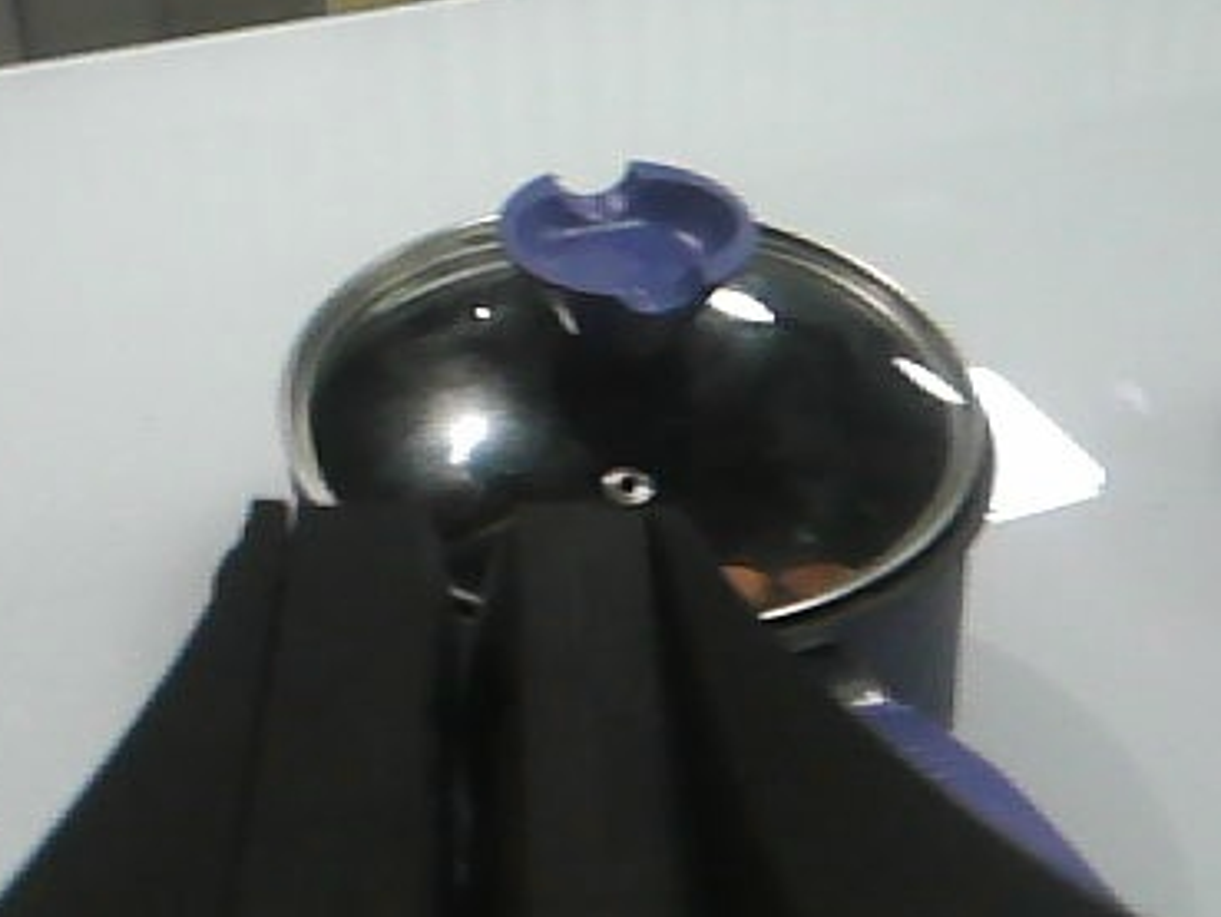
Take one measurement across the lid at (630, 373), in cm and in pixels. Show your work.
Physical size: about 17.2 cm
Opposite edges: (315, 316), (986, 438)
Apparent size = sqrt((986 - 315)^2 + (438 - 316)^2) = 682 px
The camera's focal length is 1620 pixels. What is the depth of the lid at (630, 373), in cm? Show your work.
Distance from the camera = focal length * physical size / apparent size = 1620 * 17.2 / 682 = 40.9 cm
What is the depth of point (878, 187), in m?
0.700
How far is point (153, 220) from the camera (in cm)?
70.7
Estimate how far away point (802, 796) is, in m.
0.083
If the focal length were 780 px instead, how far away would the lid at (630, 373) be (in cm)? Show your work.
Distance from the camera = focal length * physical size / apparent size = 780 * 17.2 / 682 = 19.7 cm
